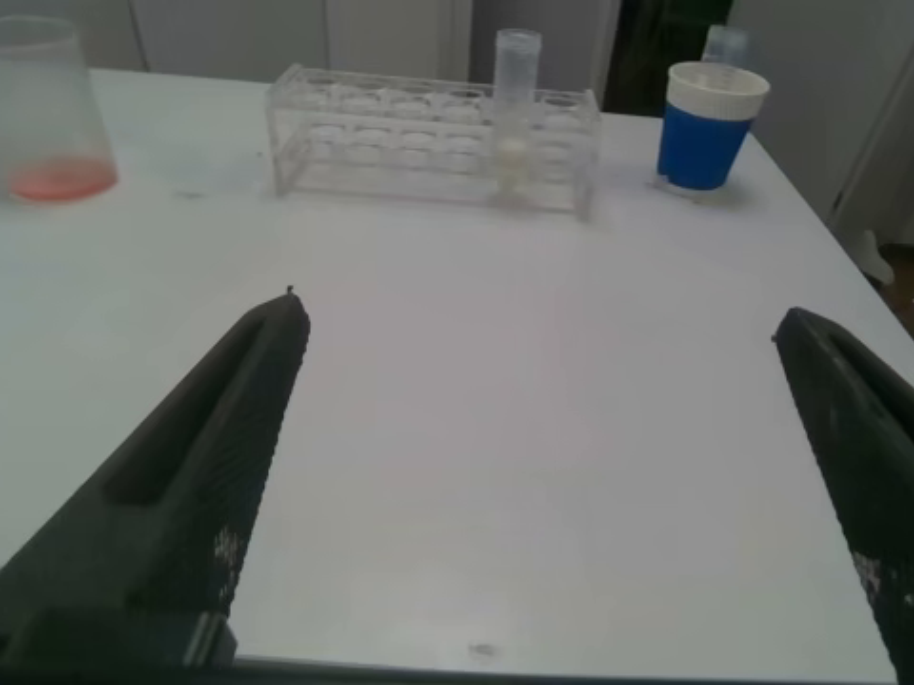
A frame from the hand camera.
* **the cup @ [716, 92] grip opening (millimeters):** 62
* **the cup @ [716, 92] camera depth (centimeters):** 45.4
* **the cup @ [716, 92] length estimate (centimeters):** 10.0
